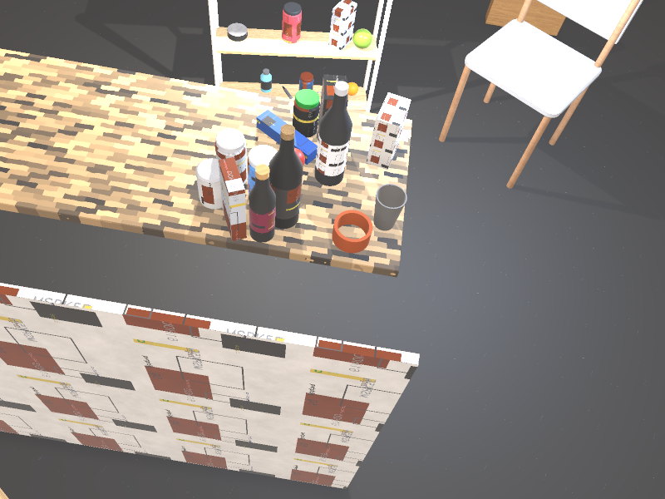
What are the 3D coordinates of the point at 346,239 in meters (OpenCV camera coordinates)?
(0.032, -0.024, 1.383)

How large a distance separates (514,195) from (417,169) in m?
0.439

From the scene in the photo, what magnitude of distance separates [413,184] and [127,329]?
1.747 metres

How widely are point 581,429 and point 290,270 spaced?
3.889 feet

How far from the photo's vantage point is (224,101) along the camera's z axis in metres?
1.652

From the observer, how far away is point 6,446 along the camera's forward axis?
1843 millimetres

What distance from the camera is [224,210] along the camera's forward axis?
1424 mm

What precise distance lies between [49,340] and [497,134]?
2.247m

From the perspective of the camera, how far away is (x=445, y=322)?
87.99 inches

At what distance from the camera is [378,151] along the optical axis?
153.3 centimetres

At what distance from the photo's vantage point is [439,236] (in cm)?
245.0

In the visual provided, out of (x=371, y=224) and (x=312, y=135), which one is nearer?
(x=371, y=224)

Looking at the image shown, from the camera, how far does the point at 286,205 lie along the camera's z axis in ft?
4.469

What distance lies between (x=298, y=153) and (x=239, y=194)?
0.290 meters

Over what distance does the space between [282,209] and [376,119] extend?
1.072ft

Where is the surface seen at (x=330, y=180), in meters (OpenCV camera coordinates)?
(-0.005, -0.176, 1.506)

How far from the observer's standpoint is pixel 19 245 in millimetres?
2230

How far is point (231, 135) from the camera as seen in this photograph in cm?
138.9

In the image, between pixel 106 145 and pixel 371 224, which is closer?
pixel 371 224

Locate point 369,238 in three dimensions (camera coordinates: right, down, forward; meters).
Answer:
(0.088, -0.027, 1.408)

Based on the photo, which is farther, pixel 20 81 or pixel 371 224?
pixel 20 81
